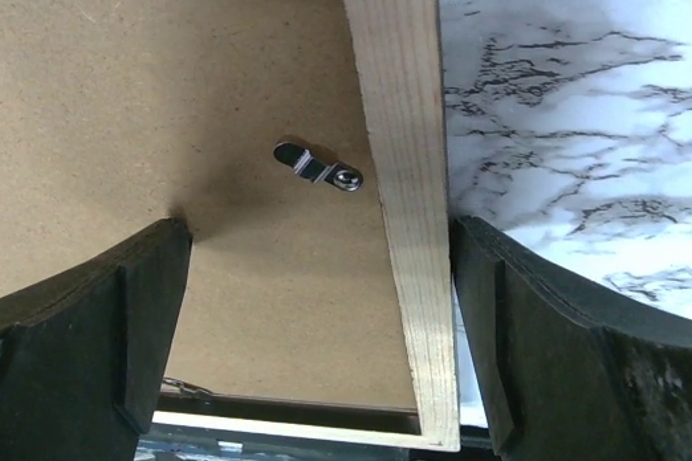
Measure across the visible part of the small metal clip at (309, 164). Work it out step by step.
Physical span ≈ 2.4 cm
Edge pixels: (274, 148), (360, 187)
Apparent span = √((360 - 274)² + (187 - 148)²) = 94 px
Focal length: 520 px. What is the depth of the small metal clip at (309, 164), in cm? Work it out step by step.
Depth = focal length · physical span / apparent span = 520 · 2.4 / 94 = 13.3 cm
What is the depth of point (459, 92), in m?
0.120
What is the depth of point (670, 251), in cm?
14.6
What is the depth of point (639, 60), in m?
0.108
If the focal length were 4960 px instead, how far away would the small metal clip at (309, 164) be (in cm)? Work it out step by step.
Depth = focal length · physical span / apparent span = 4960 · 2.4 / 94 = 126.6 cm
